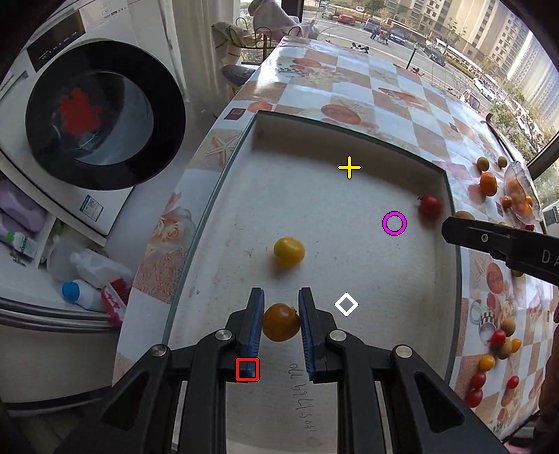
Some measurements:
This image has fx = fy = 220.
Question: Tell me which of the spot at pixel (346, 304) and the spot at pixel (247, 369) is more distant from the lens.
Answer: the spot at pixel (346, 304)

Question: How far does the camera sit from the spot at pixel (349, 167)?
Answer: 0.200 meters

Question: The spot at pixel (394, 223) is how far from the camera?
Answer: 0.181 meters

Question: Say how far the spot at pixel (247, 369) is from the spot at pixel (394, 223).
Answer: 0.175 meters

